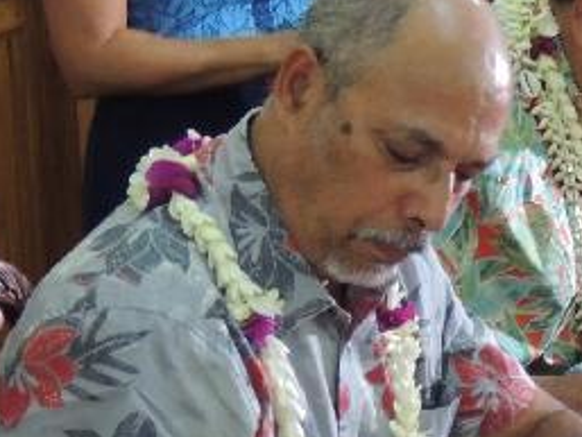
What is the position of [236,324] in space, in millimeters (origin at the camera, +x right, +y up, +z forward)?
(-38, -76, 1752)

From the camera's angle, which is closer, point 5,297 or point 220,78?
point 5,297

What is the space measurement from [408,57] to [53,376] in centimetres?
33

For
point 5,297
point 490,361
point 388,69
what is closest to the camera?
point 5,297

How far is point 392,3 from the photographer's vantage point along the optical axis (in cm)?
175

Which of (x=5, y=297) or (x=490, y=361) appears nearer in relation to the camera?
(x=5, y=297)

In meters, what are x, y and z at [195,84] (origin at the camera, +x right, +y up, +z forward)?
(-0.13, 0.18, 3.36)

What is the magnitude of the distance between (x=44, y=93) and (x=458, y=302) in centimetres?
202

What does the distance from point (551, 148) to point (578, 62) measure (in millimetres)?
97

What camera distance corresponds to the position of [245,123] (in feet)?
6.05

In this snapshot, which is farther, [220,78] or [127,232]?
[220,78]

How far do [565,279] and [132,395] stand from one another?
2.54 feet

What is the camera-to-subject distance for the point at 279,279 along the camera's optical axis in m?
1.79

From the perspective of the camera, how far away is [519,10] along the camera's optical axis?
8.08ft

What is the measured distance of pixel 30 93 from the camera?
4007mm

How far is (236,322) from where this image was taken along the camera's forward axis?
1752 mm

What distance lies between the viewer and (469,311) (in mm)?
2331

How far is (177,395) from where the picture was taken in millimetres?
1708

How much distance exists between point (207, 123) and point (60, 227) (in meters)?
0.81

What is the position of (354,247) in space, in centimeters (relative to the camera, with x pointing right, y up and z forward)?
(5, -2, 180)

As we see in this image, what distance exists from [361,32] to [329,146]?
8 cm

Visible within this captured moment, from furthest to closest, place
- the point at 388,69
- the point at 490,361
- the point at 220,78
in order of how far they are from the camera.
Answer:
1. the point at 220,78
2. the point at 490,361
3. the point at 388,69

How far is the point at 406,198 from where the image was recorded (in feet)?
5.76
